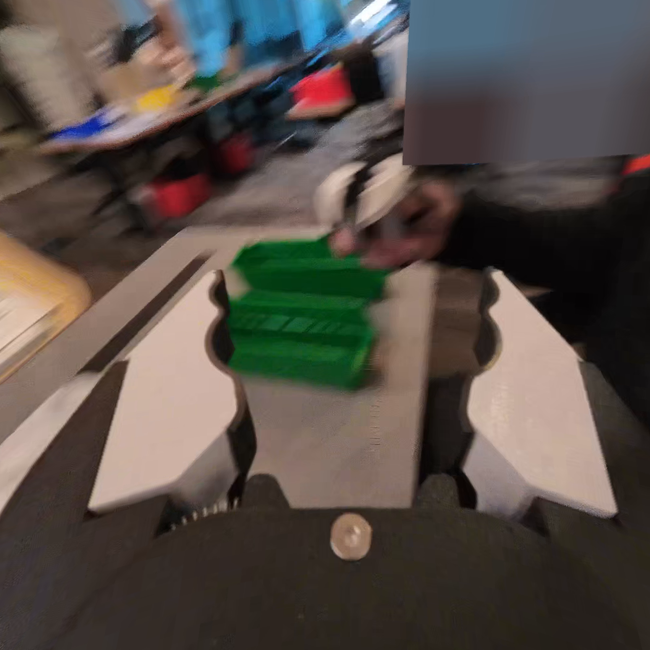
The depth of the spot at pixel <567, 299> exceeds that of the spot at pixel <431, 230> by 13 cm.
Weighing the spot at pixel <206, 164> against the spot at pixel <420, 396> for camera distance, the nearer is the spot at pixel <420, 396>.
Of the spot at pixel <362, 184> and the spot at pixel <216, 181>, the one in front from the camera's view is the spot at pixel <362, 184>.
The direct distance between the spot at pixel <206, 164> and the spot at pixel <6, 90> works out to 225 cm.
The distance from the camera to the spot at pixel <6, 90> is 359 cm.
From the spot at pixel <431, 230> to the spot at pixel <362, 184> it is 9 cm.
